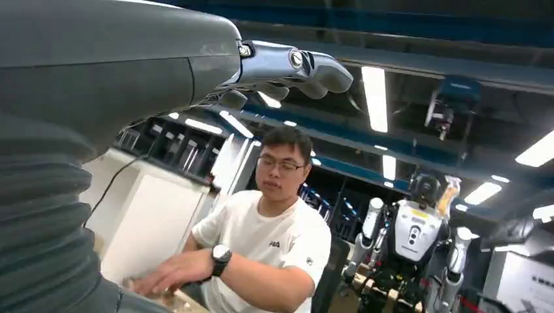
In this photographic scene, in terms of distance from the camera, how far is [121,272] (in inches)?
23.70

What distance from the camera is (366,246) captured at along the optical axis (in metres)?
1.90

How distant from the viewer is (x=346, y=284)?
6.525 ft

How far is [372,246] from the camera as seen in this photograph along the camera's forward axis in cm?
191.4

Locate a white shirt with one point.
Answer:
(275, 240)
